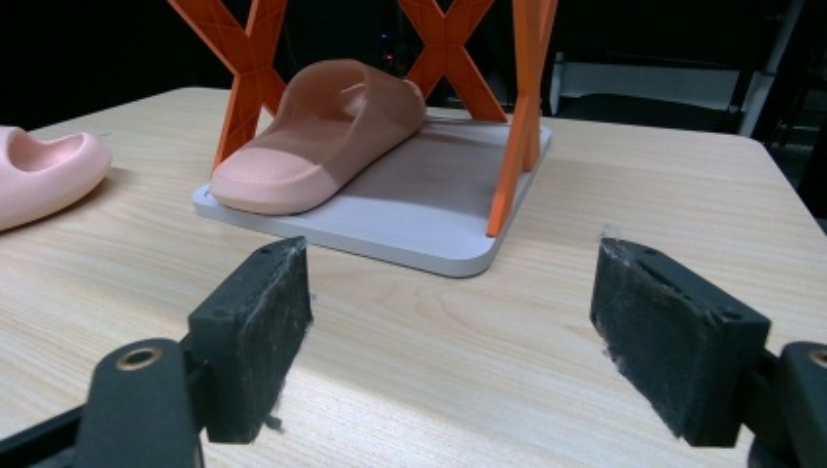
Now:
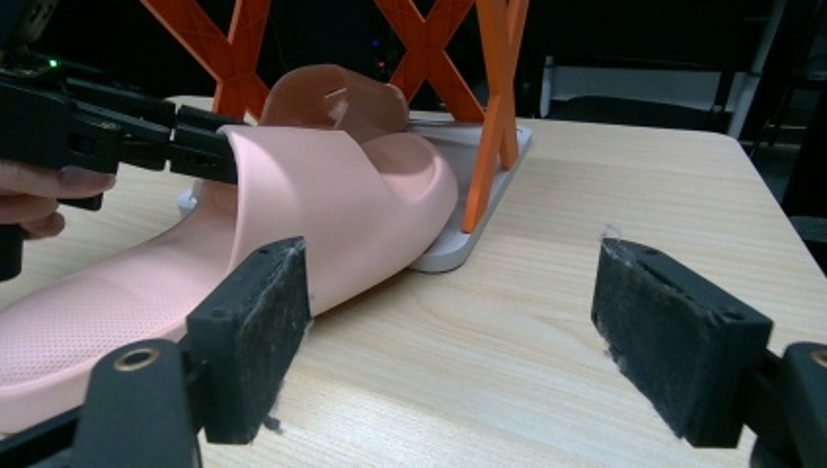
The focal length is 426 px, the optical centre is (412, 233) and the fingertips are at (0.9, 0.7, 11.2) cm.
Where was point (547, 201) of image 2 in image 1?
[570, 205]
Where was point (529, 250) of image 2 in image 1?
[556, 256]
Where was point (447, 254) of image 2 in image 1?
[471, 258]
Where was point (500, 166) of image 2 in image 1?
[522, 168]
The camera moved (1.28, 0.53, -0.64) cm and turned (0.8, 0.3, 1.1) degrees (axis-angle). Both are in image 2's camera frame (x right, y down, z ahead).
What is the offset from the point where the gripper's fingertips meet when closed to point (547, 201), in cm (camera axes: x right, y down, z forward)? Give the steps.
Same point in image 1: (570, 205)
Lens distortion: small
Without the rotation = (570, 205) rotated by (-0.8, -0.3, -1.1) degrees = (567, 208)
Disparity in x = 567 - 547 = 20 px
Pixels from centre = 567 - 412 = 155 px
Depth = (focal length * move right - pixels from centre * move ahead) / disparity = (426 * 1.28 - 155 * (-0.64)) / 20 = (545.28 - (-99.2)) / 20 = 644.48 / 20 = 32.2 cm
Right of the camera = (x - centre x) * depth / focal length = (547 - 412) * 32.2 / 426 = 10.2 cm
Down from the camera = (y - centre y) * depth / focal length = (201 - 233) * 32.2 / 426 = -2.4 cm
From the fingertips = (right, down, depth) - fingertips = (10.2, -2.4, 32.2) - (0.9, 0.7, 11.2) = (9.3, -3.1, 21.0) cm
If I closed now, would that point be between the fingertips? no
